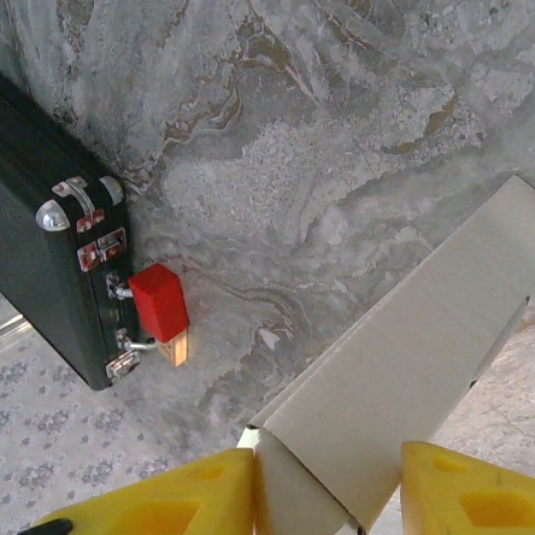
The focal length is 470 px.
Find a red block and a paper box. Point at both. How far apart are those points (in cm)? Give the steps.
Red block: at (158, 294), depth ≈ 37.6 cm
Paper box: at (383, 388), depth ≈ 10.5 cm
Offset in the image plane ≈ 14.7 cm
Depth offset = 37.6 - 10.5 = 27.1 cm
Straight-line distance = √(offset in the image plane² + depth offset²) = √(14.7² + 27.1²) = 30.8 cm
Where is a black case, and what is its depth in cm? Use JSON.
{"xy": [42, 207], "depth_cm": 32.0}
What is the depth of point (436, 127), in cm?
17.5
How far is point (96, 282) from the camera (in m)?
0.396
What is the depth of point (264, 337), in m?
0.350
